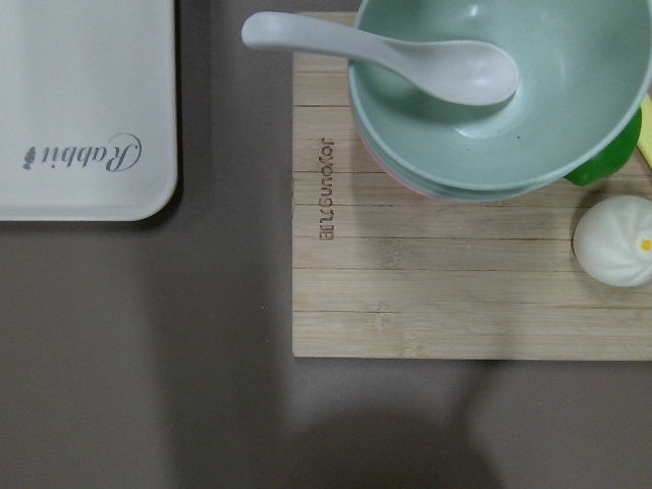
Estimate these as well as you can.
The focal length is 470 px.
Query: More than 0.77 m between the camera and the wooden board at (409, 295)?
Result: No
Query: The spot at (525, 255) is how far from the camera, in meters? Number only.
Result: 0.330
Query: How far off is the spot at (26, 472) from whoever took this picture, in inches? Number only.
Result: 14.1
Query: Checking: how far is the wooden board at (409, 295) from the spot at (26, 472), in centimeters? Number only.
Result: 32.1
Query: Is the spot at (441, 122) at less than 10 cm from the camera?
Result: No
